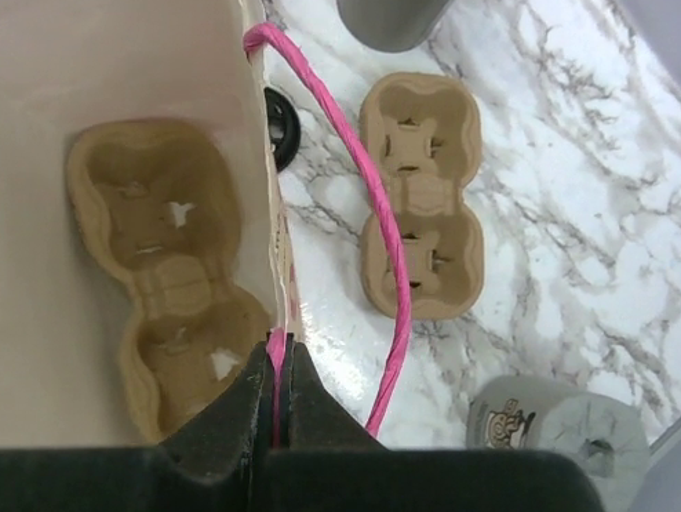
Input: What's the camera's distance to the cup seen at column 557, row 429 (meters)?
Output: Estimated at 0.425 m.
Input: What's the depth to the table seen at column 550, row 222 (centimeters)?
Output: Its depth is about 57.1 cm.
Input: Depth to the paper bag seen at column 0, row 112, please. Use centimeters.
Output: That's 19.2 cm.
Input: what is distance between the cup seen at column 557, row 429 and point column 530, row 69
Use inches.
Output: They're about 14.4 in apart.
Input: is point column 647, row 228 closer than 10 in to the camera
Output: No.
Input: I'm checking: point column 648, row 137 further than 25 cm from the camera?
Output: Yes.
